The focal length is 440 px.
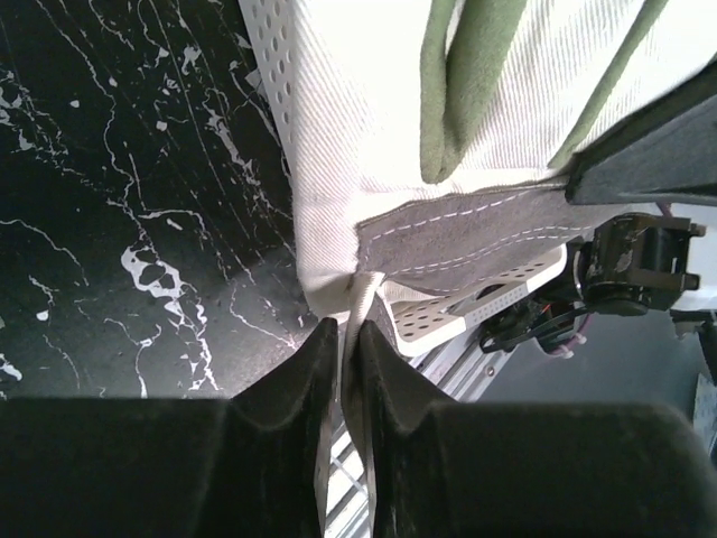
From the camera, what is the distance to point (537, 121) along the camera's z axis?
9.8 cm

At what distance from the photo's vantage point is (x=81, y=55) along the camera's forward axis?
262 millimetres

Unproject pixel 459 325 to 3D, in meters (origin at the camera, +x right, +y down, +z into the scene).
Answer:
(0.078, 0.037, 0.310)

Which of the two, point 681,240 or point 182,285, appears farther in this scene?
point 681,240

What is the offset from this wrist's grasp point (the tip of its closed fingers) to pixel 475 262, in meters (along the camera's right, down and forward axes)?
(0.046, -0.022, 0.007)

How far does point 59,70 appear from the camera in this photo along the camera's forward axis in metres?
0.26

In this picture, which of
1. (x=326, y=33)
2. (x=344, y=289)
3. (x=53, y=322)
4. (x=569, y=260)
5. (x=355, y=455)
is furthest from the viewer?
(x=569, y=260)

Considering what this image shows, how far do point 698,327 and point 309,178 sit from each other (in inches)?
34.90

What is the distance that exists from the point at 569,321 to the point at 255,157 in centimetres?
38.9

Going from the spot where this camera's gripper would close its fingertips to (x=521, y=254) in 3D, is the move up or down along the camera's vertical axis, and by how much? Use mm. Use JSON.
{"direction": "up", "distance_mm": 25}

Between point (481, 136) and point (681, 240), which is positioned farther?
point (681, 240)

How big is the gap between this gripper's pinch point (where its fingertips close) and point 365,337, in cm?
2.7

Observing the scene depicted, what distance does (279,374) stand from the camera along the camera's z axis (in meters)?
0.09

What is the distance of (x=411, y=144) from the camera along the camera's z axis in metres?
0.10

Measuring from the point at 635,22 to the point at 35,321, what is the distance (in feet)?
0.96

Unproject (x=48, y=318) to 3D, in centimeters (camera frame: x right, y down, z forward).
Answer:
(-17.2, 2.6, 24.9)

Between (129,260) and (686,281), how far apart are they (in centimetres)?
41.5

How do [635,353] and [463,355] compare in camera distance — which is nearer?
[463,355]

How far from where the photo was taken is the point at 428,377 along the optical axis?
1.337ft

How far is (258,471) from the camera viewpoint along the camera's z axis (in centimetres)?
4.2

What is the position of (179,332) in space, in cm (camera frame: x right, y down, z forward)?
(-11.2, 3.9, 28.8)

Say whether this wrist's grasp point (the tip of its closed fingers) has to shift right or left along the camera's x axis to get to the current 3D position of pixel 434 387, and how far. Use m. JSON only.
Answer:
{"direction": "right", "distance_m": 0.018}

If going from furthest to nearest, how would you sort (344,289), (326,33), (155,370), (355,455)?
(355,455) > (155,370) > (344,289) > (326,33)

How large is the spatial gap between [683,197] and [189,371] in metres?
0.28

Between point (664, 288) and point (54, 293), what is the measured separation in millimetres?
438

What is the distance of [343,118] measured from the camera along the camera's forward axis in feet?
0.28

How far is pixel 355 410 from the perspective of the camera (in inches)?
4.96
